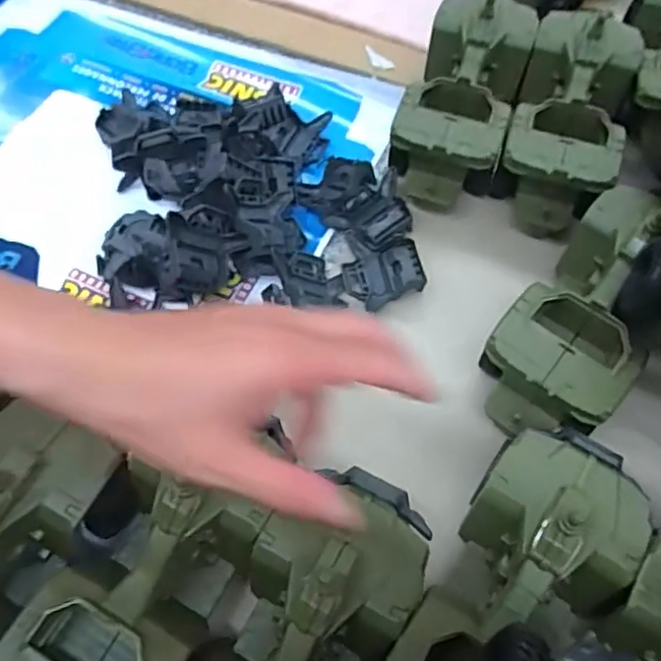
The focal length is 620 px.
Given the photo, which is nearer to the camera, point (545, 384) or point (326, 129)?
point (545, 384)

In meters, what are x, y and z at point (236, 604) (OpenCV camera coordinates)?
(-0.053, 0.155, 0.351)

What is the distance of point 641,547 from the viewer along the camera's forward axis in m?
0.303

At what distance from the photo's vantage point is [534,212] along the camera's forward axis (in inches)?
17.57

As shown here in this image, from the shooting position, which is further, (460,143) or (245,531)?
(460,143)

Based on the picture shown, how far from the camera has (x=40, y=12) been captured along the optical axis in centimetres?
61.8

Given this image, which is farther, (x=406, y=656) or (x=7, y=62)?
(x=7, y=62)

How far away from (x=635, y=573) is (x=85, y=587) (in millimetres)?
264

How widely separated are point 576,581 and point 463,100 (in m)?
0.329

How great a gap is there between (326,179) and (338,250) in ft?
0.208

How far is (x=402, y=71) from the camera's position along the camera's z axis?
1.852ft

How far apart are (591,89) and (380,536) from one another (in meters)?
0.388

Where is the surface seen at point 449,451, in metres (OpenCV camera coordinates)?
(0.076, 0.078, 0.402)

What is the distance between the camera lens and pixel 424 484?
399 mm

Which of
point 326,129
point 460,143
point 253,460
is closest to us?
point 253,460

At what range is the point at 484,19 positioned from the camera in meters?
0.472

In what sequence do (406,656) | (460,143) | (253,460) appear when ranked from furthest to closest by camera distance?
(460,143) → (406,656) → (253,460)

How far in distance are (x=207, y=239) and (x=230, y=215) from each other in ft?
0.076

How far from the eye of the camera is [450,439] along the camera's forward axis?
1.321 feet

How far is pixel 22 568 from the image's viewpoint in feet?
1.107

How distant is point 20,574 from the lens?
1.102 feet

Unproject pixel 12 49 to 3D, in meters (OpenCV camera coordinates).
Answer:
(-0.302, -0.266, 0.591)

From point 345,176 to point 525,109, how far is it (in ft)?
0.459
